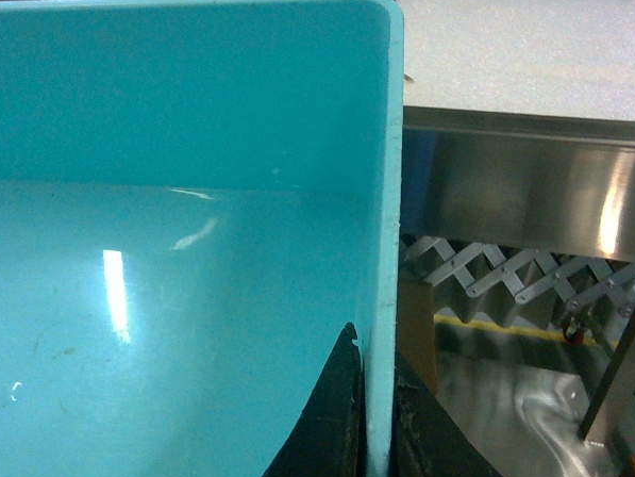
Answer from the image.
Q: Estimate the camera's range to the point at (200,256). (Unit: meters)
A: ~0.196 m
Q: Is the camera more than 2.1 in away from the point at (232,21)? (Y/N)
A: Y
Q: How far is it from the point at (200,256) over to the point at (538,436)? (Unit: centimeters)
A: ~89.3 cm
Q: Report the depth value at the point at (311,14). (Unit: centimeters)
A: ~11.6 cm
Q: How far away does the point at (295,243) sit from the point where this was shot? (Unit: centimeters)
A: ~19.1 cm
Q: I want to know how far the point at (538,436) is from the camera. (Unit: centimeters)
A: ~83.3 cm
